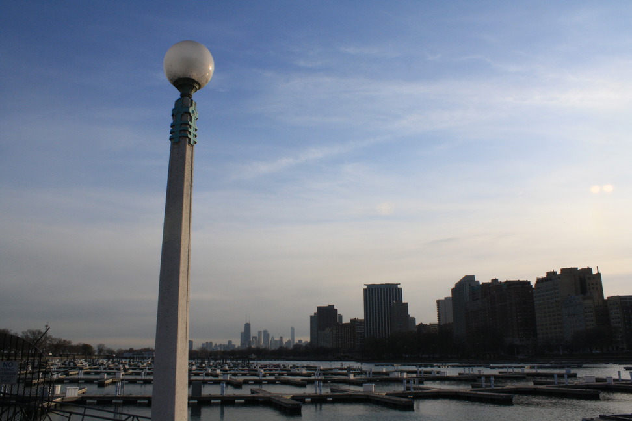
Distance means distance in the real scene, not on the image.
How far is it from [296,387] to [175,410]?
57.4 metres

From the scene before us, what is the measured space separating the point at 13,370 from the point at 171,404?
34.9 ft

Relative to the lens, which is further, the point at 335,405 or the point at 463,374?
the point at 463,374

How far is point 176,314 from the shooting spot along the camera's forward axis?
8.85 m

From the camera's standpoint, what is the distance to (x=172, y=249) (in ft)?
30.0

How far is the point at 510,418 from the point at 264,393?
815 inches

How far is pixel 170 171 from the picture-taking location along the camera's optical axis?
9578mm

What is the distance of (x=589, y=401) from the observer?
4228 cm

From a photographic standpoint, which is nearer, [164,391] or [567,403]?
[164,391]

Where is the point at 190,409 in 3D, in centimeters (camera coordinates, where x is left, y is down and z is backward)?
(954, 1519, -3850)

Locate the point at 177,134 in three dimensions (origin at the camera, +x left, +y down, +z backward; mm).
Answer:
(2661, -1459, -9727)

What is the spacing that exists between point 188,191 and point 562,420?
33233mm

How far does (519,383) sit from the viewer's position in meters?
61.4

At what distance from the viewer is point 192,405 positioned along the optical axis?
40219 millimetres

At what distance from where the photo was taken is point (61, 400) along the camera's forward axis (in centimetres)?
3812

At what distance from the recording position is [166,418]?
8.55m

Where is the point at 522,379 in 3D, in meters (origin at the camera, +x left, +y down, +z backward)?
(-28.38, 23.20, -69.44)

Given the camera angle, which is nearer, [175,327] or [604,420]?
[175,327]

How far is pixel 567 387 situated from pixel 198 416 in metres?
35.1

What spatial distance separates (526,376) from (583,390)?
86.8 feet

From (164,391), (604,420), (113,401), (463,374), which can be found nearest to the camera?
(164,391)

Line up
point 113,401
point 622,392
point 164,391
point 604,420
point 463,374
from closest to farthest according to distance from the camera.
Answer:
point 164,391
point 604,420
point 113,401
point 622,392
point 463,374

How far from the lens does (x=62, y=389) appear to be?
53.8 meters
